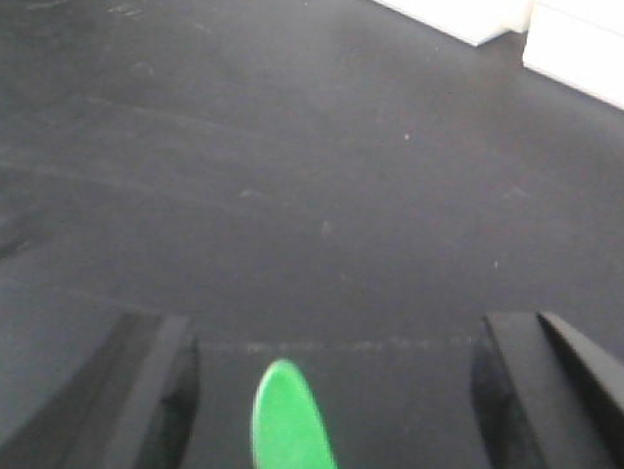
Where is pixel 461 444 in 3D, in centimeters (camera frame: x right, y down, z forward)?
(4.6, 6.5, 20.3)

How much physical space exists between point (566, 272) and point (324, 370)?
11.7 cm

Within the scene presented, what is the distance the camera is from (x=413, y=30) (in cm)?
44.4

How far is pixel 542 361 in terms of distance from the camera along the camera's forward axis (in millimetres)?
96

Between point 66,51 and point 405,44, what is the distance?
0.213 meters

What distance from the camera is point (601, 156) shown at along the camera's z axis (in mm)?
341

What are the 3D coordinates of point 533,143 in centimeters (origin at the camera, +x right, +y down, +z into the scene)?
(12.2, -5.0, 34.4)

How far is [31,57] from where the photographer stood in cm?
36.4

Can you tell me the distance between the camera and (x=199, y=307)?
235mm

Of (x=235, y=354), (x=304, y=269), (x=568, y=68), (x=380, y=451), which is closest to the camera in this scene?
(x=380, y=451)

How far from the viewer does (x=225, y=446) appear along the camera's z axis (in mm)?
196

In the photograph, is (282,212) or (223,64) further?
(223,64)

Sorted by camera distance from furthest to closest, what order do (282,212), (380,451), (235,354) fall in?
(282,212) > (235,354) > (380,451)

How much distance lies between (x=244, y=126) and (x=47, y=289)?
13.3 centimetres

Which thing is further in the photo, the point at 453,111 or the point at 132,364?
the point at 453,111

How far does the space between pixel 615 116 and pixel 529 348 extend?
0.328 m

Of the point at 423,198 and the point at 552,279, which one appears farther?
the point at 423,198

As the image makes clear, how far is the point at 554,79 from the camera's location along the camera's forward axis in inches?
15.92

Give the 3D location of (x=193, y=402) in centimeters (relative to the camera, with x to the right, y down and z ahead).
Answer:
(-1.9, 2.7, 10.9)

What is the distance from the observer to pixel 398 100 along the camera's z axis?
1.200ft

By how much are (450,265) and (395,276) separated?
0.026 metres

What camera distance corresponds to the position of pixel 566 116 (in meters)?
0.371

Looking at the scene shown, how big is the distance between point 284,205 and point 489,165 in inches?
4.46
